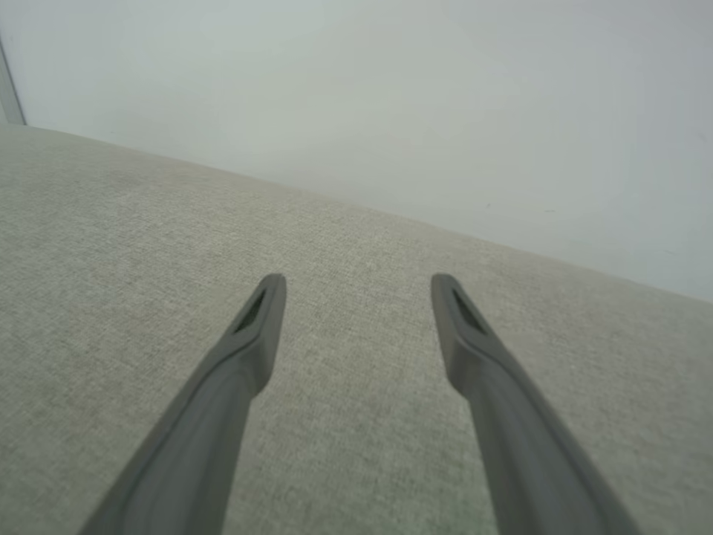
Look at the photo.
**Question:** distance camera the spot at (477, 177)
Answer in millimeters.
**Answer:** ~458 millimeters

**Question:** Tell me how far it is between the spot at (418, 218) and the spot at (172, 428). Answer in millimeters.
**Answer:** ~474 millimeters

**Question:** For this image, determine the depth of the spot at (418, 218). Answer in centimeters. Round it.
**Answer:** ~51 centimeters

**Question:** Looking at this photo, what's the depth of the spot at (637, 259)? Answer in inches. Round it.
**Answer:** ~17 inches

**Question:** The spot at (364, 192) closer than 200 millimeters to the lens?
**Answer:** No

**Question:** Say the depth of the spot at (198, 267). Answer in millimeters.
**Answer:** ~196 millimeters

